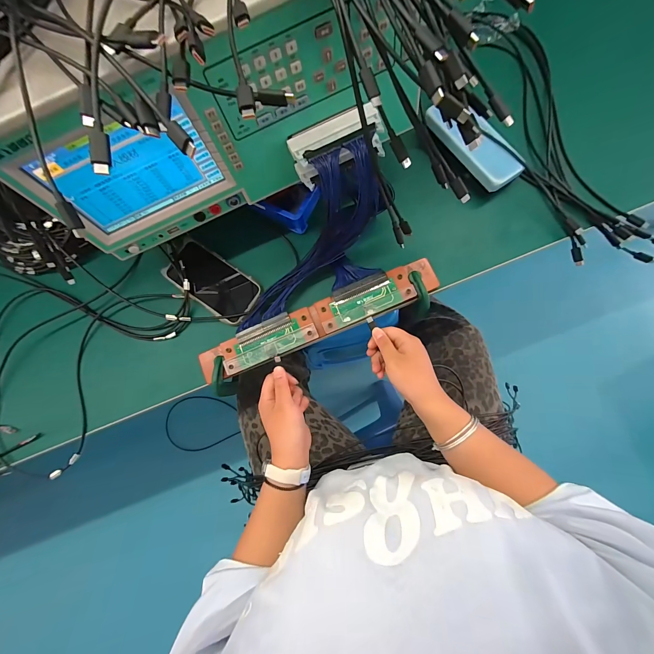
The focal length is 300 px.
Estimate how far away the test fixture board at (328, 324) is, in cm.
43.4
